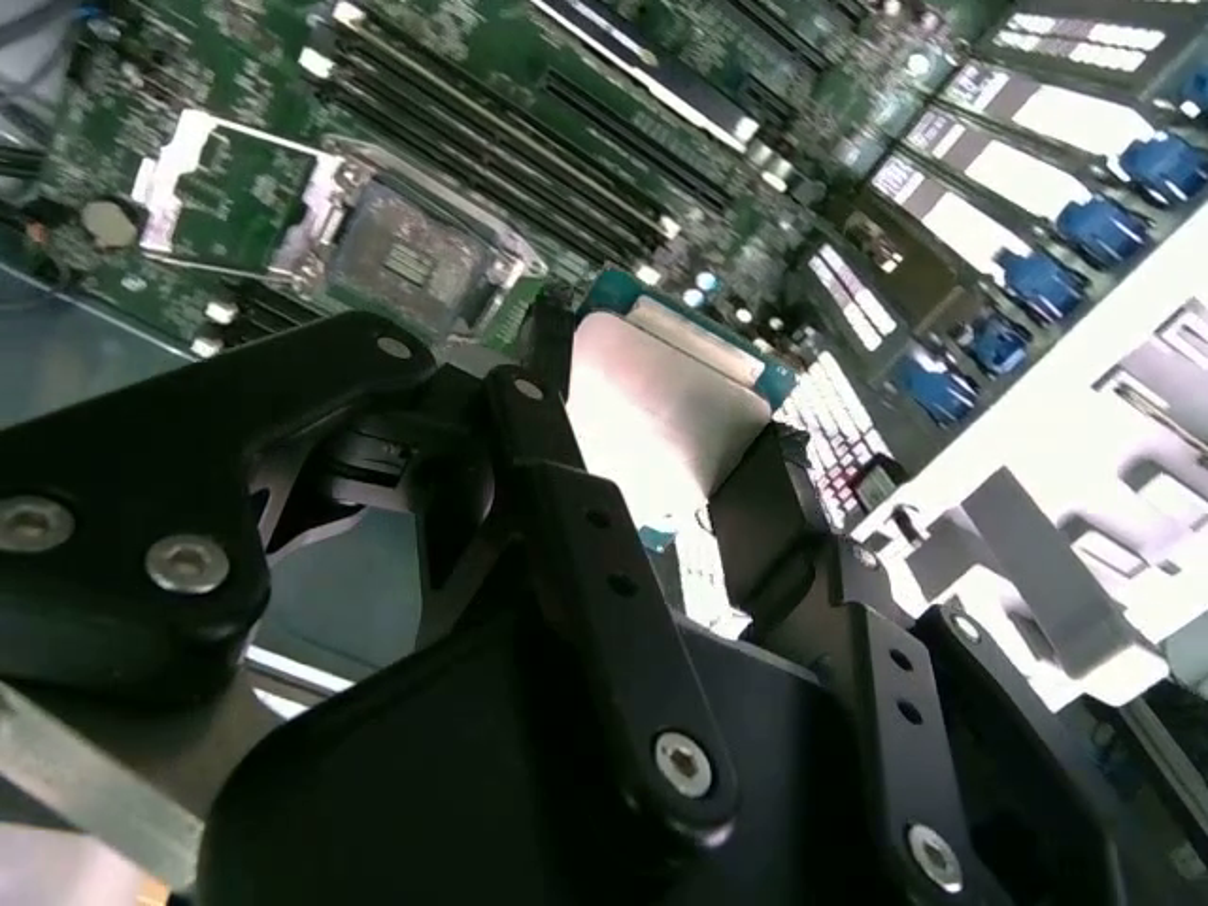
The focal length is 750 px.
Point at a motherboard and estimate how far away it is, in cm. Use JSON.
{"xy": [270, 165], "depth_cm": 30.5}
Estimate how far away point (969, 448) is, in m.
0.21
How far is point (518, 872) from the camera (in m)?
0.06
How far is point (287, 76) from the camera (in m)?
0.29
